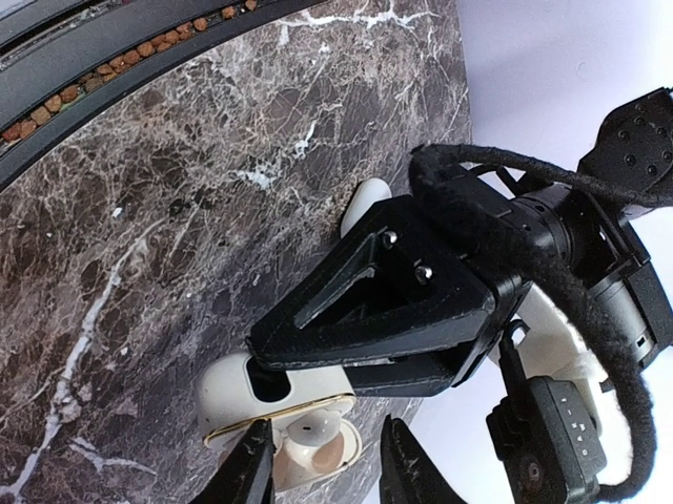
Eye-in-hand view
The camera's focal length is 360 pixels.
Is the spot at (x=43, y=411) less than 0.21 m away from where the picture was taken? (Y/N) Y
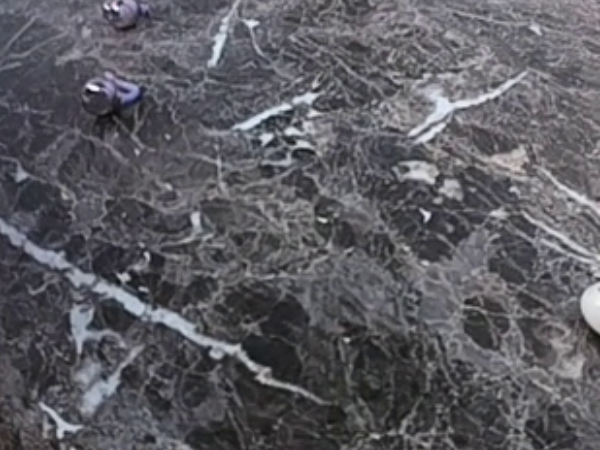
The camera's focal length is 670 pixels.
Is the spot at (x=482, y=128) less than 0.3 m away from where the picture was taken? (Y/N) Y
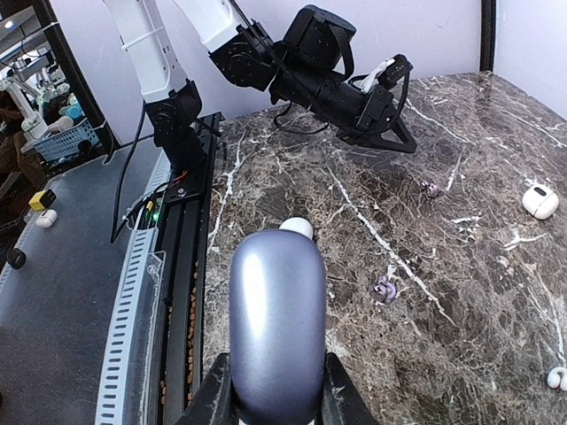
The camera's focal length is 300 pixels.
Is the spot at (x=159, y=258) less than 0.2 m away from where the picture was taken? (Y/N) N
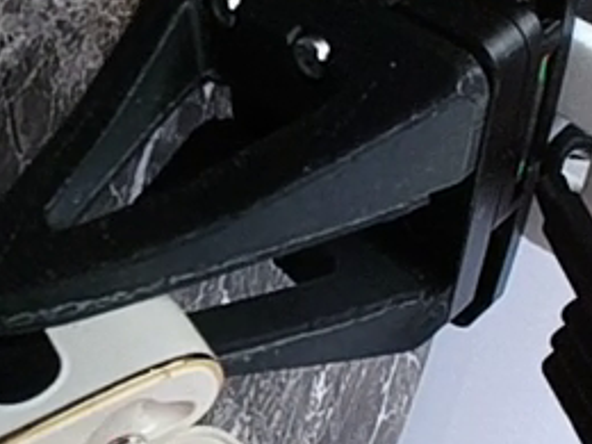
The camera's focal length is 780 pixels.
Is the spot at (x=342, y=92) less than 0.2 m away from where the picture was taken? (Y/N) Y
